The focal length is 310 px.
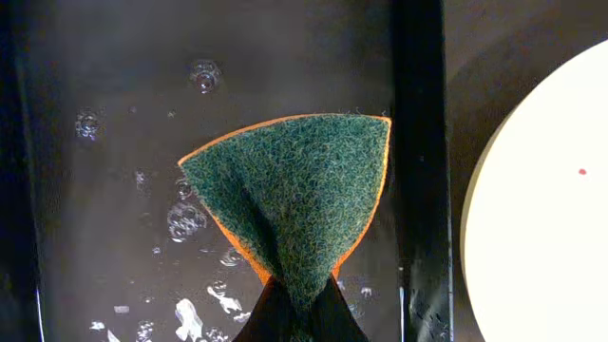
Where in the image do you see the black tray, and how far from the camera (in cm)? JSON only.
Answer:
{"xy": [104, 57], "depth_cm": 14.8}

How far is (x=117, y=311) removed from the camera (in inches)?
6.07

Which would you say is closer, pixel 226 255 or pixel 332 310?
pixel 332 310

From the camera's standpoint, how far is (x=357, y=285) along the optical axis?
0.15m

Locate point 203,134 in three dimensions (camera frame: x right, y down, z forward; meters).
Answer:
(-0.049, -0.018, 0.150)

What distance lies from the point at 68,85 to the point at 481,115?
20.3 cm

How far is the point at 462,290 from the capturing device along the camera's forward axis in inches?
6.12

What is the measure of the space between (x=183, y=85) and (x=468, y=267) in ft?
0.53

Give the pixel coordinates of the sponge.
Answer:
(295, 205)

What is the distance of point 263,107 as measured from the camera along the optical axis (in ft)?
0.49

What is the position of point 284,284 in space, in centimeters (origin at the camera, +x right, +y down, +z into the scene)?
(-0.5, 2.8, 7.6)

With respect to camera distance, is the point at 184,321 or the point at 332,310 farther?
the point at 184,321

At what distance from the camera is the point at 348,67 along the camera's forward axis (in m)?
0.15

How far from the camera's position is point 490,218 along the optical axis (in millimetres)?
144

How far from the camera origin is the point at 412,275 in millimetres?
146

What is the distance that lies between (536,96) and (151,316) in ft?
0.70

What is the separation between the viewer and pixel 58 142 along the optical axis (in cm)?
15.0

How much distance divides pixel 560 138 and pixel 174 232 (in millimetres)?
197
